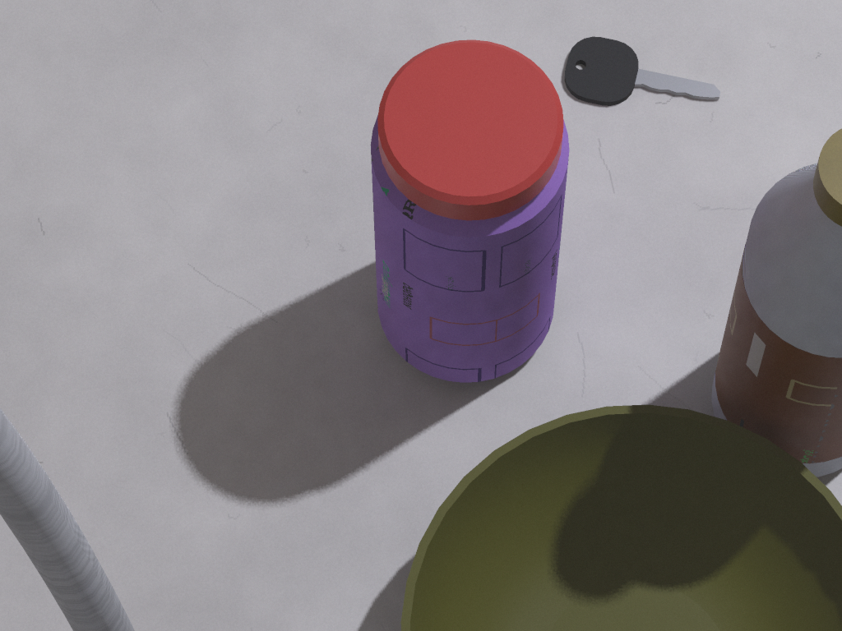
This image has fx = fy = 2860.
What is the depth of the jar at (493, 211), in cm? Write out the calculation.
True span ≈ 6.1 cm
Opposite edges: (373, 211), (562, 211)
Span in the image = 562 - 373 = 189 px
Depth = focal length × true span / span in the image = 2860 × 6.1 / 189 = 92.3 cm
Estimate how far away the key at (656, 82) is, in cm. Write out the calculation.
True span ≈ 5.8 cm
Opposite edges: (567, 63), (719, 96)
Span in the image = √((719 - 567)² + (96 - 63)²) = 156 px
Depth = focal length × true span / span in the image = 2860 × 5.8 / 156 = 106.3 cm
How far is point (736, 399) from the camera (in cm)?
97.2
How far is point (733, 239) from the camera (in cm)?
103.8
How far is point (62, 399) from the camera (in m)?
1.014
